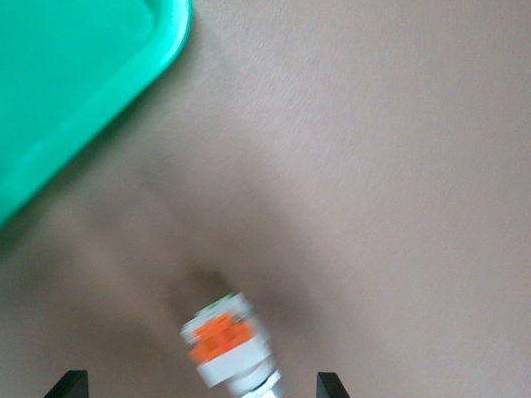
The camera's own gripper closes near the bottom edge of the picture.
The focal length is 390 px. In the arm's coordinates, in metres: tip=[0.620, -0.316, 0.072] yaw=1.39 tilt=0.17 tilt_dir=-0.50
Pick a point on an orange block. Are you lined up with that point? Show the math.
Orange block: pixel (230, 351)
Going straight down, the gripper lands at: (214, 324)
Gap right in the image ≈ 0.008 m
Gap up in the image ≈ -0.016 m
Image right, in the arm's axes = (cos(yaw), sin(yaw)) = (cos(1.39), sin(1.39)) = (0.180, 0.984)
Image up, in the arm's axes = (-sin(yaw), cos(yaw)) = (-0.984, 0.180)
Move = gap right × image right + gap up × image up = 0.008 × (0.180, 0.984) + (-0.016) × (-0.984, 0.180) = (0.017, 0.005) m
Goal = tip + move = (0.620, -0.316) + (0.017, 0.005) = (0.637, -0.311) m
Distance to move = √(0.017² + 0.005²) = 0.018 m
Lined up (within 0.02 m)? 0.018 < 0.02, so yes
